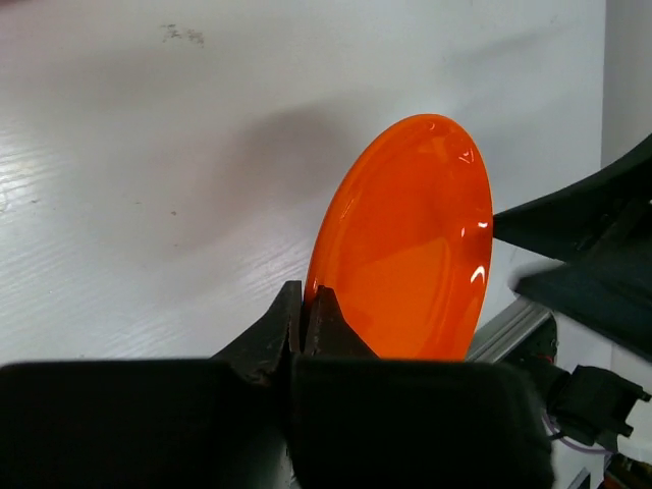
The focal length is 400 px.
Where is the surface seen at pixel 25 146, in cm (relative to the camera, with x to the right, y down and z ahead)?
(-16.7, -5.7, 22.0)

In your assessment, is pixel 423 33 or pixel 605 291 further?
pixel 423 33

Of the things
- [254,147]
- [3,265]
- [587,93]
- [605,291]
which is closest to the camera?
[605,291]

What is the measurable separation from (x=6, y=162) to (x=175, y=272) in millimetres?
114

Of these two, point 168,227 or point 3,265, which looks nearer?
point 3,265

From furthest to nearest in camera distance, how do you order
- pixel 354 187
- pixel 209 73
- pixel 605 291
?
1. pixel 209 73
2. pixel 605 291
3. pixel 354 187

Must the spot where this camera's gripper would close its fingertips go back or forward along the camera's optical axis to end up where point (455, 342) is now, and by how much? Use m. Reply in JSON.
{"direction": "forward", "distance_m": 0.072}

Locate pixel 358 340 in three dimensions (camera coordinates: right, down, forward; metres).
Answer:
(0.007, 0.021, 0.091)

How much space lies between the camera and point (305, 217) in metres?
0.331

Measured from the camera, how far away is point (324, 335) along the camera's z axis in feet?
0.304

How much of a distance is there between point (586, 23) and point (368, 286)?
53.2cm

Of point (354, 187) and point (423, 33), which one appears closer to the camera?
point (354, 187)

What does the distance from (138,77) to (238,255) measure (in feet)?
0.445

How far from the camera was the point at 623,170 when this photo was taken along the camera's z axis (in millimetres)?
218

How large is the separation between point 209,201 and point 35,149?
4.09 inches

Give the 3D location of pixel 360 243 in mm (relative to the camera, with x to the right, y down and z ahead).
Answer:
(14, -2, 170)

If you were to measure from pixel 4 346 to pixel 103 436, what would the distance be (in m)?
0.272

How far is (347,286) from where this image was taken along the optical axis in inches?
6.64

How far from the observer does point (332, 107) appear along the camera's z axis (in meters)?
0.323

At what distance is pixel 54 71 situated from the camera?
8.67 inches

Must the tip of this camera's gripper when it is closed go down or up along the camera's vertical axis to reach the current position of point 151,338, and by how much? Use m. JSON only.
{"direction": "down", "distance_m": 0.048}

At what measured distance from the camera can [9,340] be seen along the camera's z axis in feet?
0.773

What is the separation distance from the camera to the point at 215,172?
0.282 meters

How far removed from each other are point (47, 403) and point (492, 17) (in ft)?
1.590

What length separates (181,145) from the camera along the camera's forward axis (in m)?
0.265

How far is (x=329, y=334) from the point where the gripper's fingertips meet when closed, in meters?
0.056

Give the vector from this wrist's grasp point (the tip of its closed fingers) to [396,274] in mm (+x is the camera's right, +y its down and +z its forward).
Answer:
(40, -4, 43)
